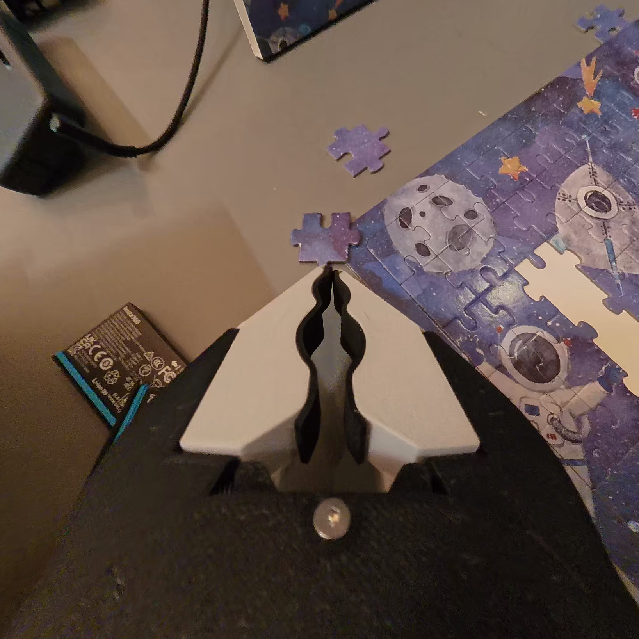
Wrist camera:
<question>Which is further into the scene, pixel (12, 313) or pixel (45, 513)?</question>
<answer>Pixel (12, 313)</answer>
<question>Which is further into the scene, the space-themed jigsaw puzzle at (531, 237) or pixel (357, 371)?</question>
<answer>The space-themed jigsaw puzzle at (531, 237)</answer>
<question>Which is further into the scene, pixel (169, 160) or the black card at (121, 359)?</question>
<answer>Pixel (169, 160)</answer>
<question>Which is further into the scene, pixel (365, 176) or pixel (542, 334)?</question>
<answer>Pixel (365, 176)</answer>
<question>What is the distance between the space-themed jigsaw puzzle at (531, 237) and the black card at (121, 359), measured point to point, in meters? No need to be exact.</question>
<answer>Around 0.22 m</answer>
